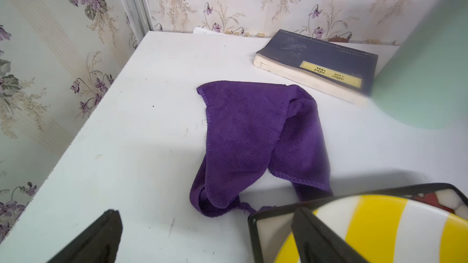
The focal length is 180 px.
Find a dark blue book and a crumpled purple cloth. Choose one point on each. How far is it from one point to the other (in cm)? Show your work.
Dark blue book: at (318, 62), depth ≈ 32.2 cm
Crumpled purple cloth: at (257, 134), depth ≈ 24.4 cm
Offset in the image plane ≈ 17.2 cm
Depth offset = 32.2 - 24.4 = 7.8 cm
Total distance = √(offset in the image plane² + depth offset²) = √(17.2² + 7.8²) = 18.9 cm
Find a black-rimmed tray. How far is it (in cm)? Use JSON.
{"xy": [251, 230], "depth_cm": 17.3}
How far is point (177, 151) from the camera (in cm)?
25.8
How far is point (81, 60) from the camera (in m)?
0.33
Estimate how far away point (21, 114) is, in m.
0.25
